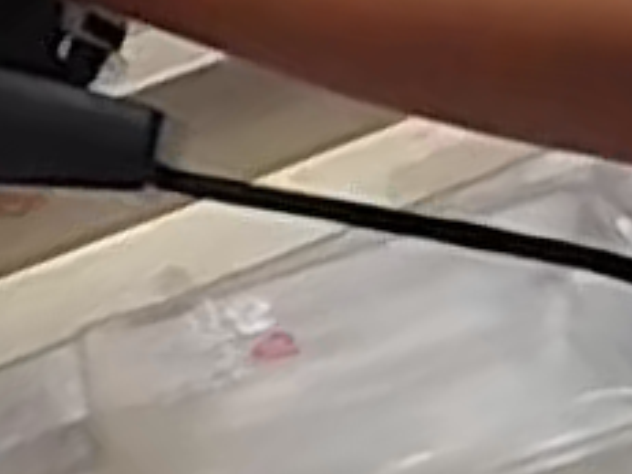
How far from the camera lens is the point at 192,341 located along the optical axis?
20.65 inches

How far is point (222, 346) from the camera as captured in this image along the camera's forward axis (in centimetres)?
52.4

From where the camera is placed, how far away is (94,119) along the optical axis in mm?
374

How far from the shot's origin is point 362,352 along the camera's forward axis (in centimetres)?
53.0

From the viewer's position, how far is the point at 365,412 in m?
0.526

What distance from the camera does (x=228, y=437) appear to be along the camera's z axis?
51.6cm

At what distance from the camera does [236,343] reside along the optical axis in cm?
52.5

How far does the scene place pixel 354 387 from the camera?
1.731 feet
